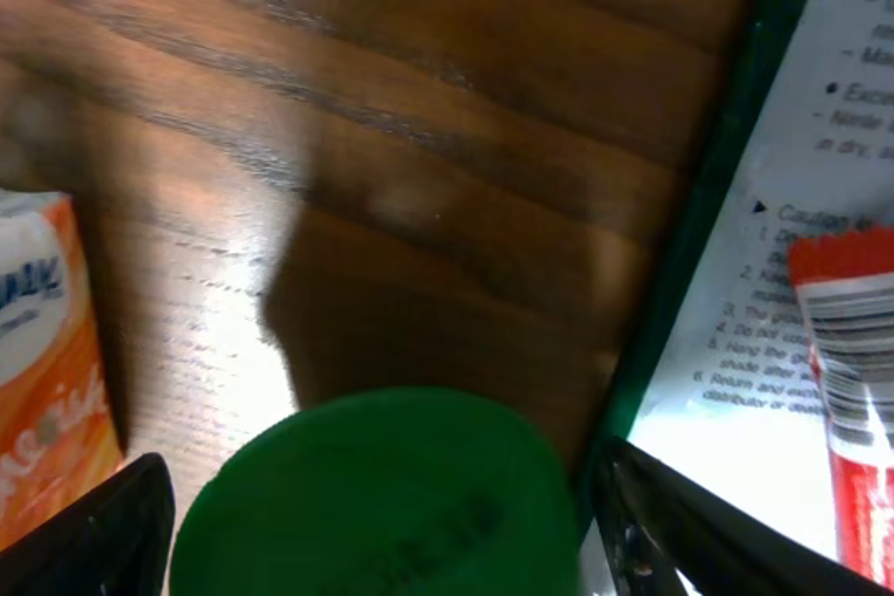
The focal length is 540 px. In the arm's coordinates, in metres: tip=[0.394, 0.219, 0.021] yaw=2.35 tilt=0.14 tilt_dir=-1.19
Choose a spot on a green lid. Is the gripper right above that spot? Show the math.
Green lid: at (394, 495)
Going straight down, the gripper lands at: (367, 491)
Error right in the picture ≈ 0.005 m
Error up in the picture ≈ 0.005 m
Picture right, in the arm's axes = (cos(yaw), sin(yaw)) = (cos(2.35), sin(2.35)) = (-0.703, 0.711)
Picture up, in the arm's axes = (-sin(yaw), cos(yaw)) = (-0.711, -0.703)
Move = error right * picture right + error up * picture up = 0.005 * (-0.703, 0.711) + 0.005 * (-0.711, -0.703) = (-0.007, 0.000) m
Goal = tip + move = (0.394, 0.219) + (-0.007, 0.000) = (0.387, 0.219) m
Distance to move = sqrt((-0.007)^2 + 0.000^2) = 0.007 m
Lined up (within 0.02 m)? 0.007 < 0.02, so yes
